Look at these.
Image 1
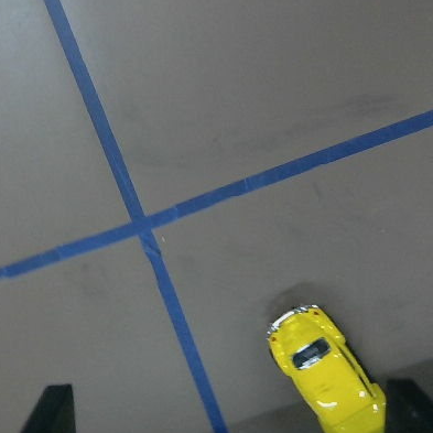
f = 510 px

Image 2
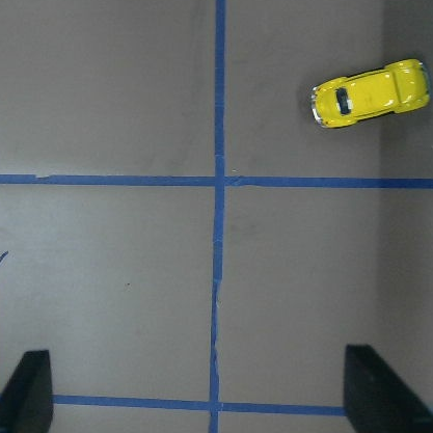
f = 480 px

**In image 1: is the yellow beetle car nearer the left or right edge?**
Right.

